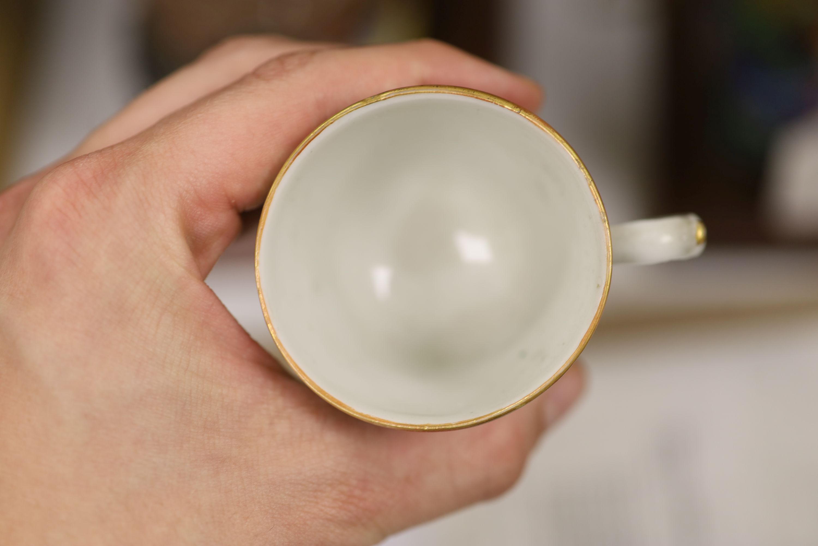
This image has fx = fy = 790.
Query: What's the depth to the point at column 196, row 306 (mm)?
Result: Roughly 128 millimeters.
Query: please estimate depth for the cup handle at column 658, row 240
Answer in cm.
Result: 13 centimeters from the camera.
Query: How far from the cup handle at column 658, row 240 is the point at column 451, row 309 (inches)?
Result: They're about 2 inches apart.
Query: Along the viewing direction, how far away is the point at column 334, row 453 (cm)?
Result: I'd say 14 centimeters.
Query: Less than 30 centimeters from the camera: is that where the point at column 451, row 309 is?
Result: Yes
